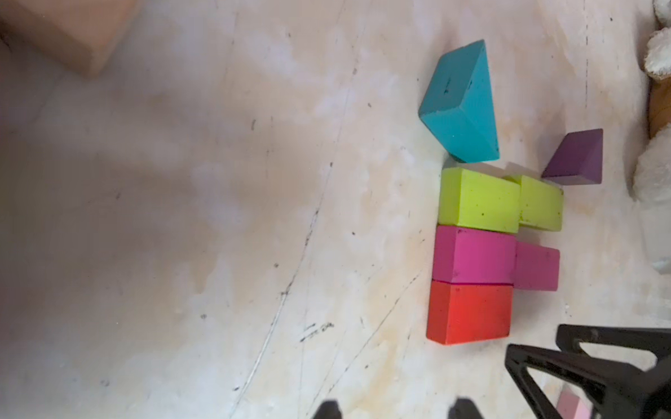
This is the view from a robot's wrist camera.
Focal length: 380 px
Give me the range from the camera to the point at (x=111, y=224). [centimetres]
12.7 cm or so.
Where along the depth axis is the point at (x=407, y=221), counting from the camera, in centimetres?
The point at (x=407, y=221) sits about 19.3 cm away.
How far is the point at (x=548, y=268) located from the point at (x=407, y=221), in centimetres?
Looks like 12.7 cm.
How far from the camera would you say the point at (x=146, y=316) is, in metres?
Roughly 0.132 m from the viewpoint.
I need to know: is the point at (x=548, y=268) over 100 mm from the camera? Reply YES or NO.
YES
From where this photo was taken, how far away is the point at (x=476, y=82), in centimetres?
Somewhere near 17.8 cm.
